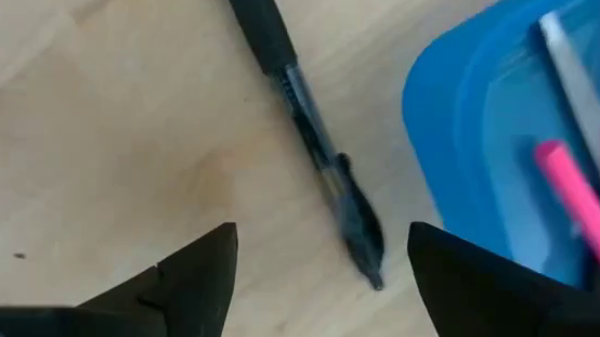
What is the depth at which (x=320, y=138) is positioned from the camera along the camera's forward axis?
0.108m

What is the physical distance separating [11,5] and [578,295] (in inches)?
5.25

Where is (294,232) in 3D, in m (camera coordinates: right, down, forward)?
(-0.002, 0.021, 0.117)

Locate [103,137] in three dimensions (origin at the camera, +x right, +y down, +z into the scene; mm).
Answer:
(-53, -9, 93)

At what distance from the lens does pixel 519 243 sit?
14.4cm

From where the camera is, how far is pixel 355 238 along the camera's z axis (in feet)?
0.400

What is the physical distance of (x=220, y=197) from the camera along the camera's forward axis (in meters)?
0.107

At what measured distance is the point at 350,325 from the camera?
0.444ft

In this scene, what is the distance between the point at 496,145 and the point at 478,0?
0.163 ft

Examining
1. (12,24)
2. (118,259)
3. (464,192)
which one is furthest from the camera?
(464,192)

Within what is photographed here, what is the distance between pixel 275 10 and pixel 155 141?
0.049 m

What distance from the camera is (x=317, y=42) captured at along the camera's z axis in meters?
0.102

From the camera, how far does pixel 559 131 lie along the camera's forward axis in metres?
0.133

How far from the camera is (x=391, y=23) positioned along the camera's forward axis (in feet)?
0.349

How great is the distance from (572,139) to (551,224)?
3.6 centimetres

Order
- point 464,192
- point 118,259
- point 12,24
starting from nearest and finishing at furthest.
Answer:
1. point 12,24
2. point 118,259
3. point 464,192

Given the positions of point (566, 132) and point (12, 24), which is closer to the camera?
point (12, 24)

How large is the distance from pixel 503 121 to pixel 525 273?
7.1cm

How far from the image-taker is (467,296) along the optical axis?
0.077 meters

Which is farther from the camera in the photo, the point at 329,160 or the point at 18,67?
the point at 329,160

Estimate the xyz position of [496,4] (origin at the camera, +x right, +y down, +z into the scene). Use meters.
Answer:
(0.062, -0.052, 0.113)
